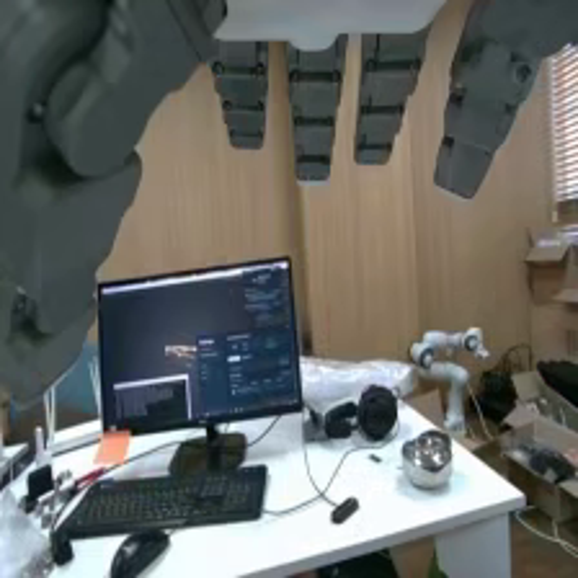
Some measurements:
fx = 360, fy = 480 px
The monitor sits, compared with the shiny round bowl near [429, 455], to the left in the photo.
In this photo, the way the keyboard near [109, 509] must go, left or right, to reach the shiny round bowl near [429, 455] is right.
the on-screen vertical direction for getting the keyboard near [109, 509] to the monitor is up
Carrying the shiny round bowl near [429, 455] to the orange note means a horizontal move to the left in the frame.
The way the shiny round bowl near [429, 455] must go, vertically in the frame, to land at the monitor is up.
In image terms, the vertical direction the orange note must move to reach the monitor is up.
